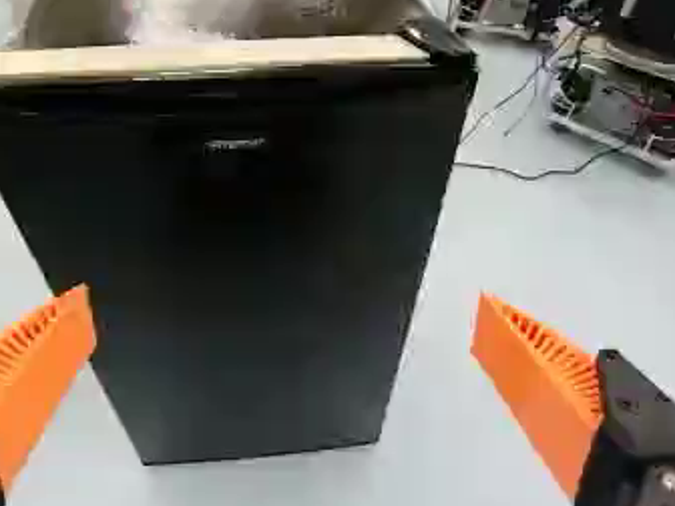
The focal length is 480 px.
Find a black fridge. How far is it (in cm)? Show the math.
Location: (228, 256)
Opposite edges: (10, 213), (442, 199)
Apparent span = √((442 − 10)² + (213 − 199)²) = 432 px
Actual span ≈ 46.9 cm
Distance from the camera = focal length × actual span / apparent span = 480 × 46.9 / 432 = 52.1 cm
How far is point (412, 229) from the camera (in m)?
0.571
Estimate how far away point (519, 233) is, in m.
1.435
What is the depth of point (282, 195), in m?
0.517
